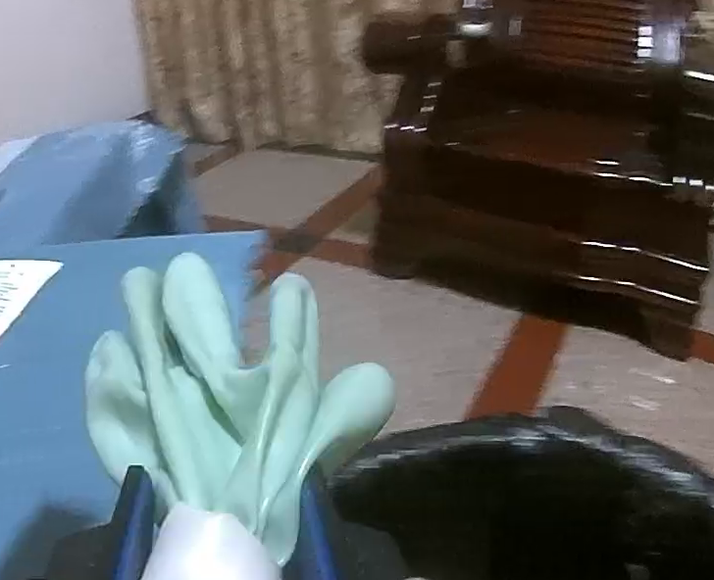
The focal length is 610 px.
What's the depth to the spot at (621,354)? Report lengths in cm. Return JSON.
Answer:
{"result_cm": 122.5}
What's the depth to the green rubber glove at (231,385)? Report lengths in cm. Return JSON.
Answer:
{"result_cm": 12.5}
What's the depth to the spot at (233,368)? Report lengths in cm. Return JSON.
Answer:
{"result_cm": 13.1}
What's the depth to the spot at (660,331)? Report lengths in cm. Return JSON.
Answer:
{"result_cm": 120.2}
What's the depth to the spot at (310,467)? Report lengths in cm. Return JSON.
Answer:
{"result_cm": 11.4}
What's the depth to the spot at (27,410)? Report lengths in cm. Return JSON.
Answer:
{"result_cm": 39.7}
